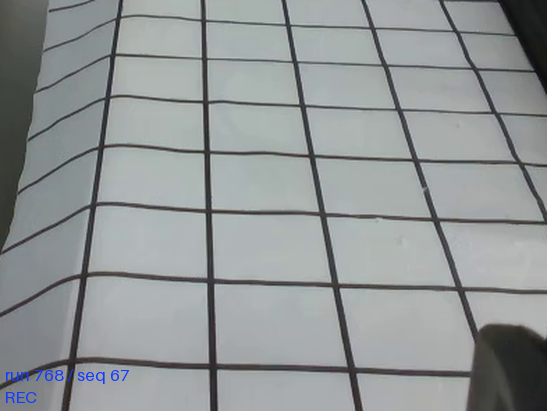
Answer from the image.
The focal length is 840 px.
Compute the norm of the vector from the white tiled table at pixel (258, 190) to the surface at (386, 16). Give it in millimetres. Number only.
194
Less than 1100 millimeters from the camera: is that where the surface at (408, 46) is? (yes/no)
yes
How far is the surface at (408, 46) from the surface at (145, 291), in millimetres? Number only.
246
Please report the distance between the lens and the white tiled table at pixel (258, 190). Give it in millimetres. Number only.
379
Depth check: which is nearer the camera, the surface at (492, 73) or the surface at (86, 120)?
surface at (86, 120)
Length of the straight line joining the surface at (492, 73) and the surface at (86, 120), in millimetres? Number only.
228
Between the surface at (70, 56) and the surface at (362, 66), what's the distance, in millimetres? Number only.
161
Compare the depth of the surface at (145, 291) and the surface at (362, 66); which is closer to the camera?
surface at (145, 291)
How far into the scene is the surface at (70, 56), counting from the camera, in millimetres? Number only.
456
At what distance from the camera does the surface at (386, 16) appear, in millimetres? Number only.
520
